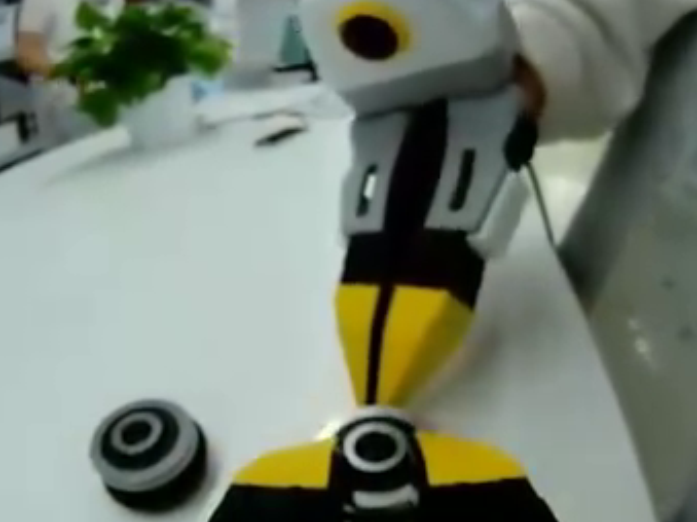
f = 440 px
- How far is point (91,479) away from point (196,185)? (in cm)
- Around 39.4 cm
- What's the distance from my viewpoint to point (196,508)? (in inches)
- Around 5.0 in
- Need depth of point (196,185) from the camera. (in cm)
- Around 48.0 cm
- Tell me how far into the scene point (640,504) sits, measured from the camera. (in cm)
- Around 10.5 cm
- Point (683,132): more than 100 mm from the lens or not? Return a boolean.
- True
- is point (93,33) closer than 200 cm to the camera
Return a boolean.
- True
